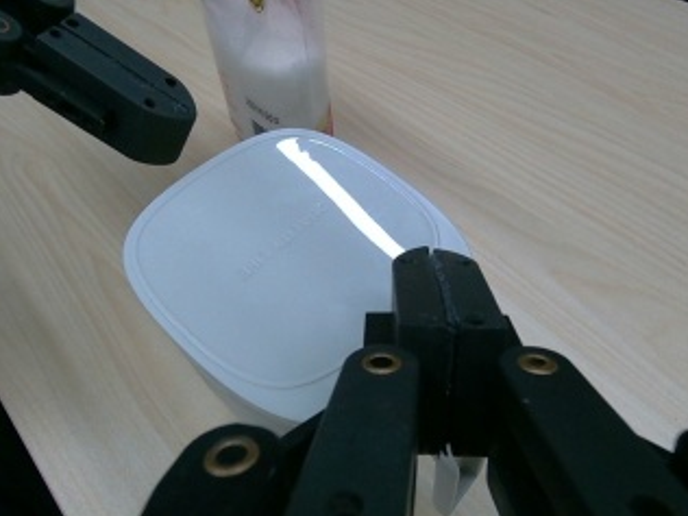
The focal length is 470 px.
- How far back from the lens is the surface at (105, 301)? Roughly is fine.
- The depth of the surface at (105, 301) is 263 millimeters.
- Say how far the surface at (397, 173) is from the surface at (249, 77). Roughly is fine.
- The 3D distance between the surface at (397, 173) and the surface at (249, 77) comes to 113 millimeters.
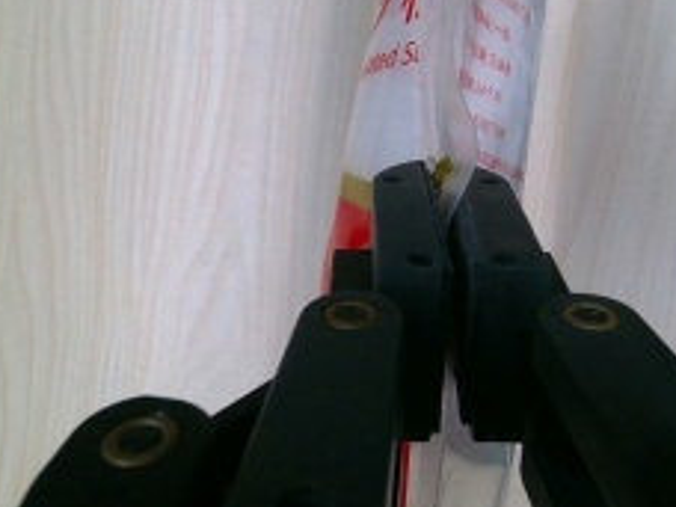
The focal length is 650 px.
- How far back from the lens is the surface at (268, 449)? Roughly is fine.
- The depth of the surface at (268, 449) is 58 millimeters.
- Say how far the surface at (143, 286) is from the surface at (407, 200). Roughly is fine.
- The 3D distance between the surface at (143, 286) and the surface at (407, 200) comes to 293 millimeters.
